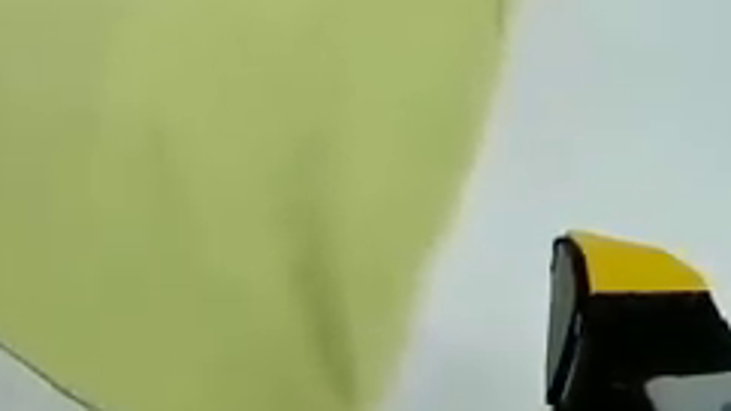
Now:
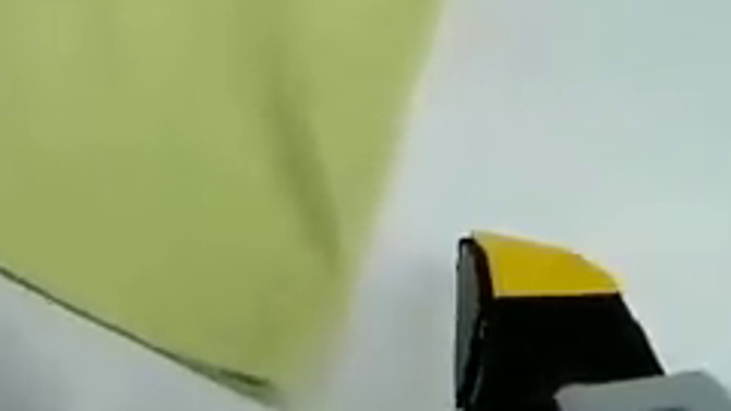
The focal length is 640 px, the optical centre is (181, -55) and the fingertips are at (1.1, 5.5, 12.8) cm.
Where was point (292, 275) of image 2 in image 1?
out of view
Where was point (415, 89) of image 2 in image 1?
[441, 246]
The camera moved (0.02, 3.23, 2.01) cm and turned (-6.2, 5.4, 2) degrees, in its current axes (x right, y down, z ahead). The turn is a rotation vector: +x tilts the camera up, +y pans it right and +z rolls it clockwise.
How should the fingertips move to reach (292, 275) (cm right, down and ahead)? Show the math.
Match in image 1: out of view, so can't triangulate
Estimated depth ≈ 12.5 cm
Right of the camera ≈ 2.4 cm
Down from the camera ≈ 7.2 cm
Offset = (right, down, depth) − fingertips = (2.4, 7.2, 12.5) − (1.1, 5.5, 12.8) = (1.3, 1.7, -0.3) cm
Would the fingertips close on that exact spot? maybe
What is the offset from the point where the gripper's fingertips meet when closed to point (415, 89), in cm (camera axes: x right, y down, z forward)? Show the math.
Match in image 1: (441, 246)
Lens distortion: too large to triangulate
Estimated depth ≈ 14.6 cm
Right of the camera ≈ 5.7 cm
Down from the camera ≈ 3.5 cm
Offset = (right, down, depth) − fingertips = (5.7, 3.5, 14.6) − (1.1, 5.5, 12.8) = (4.6, -2.0, 1.8) cm
Would the fingertips close on that exact spot? no
